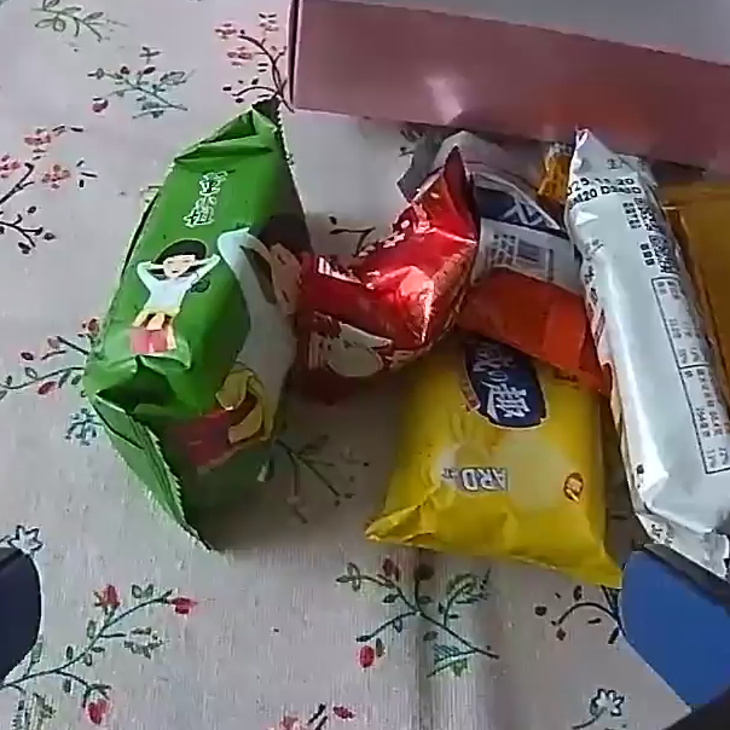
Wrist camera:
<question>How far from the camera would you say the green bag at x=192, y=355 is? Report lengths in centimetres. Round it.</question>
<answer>20 cm</answer>
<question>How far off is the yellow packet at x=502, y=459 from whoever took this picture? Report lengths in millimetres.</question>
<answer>216 mm</answer>
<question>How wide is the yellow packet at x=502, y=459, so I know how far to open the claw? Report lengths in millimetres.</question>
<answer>53 mm</answer>
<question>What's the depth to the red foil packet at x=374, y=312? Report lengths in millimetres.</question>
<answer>220 mm</answer>
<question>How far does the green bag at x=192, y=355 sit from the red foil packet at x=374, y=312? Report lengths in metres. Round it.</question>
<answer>0.05 m</answer>
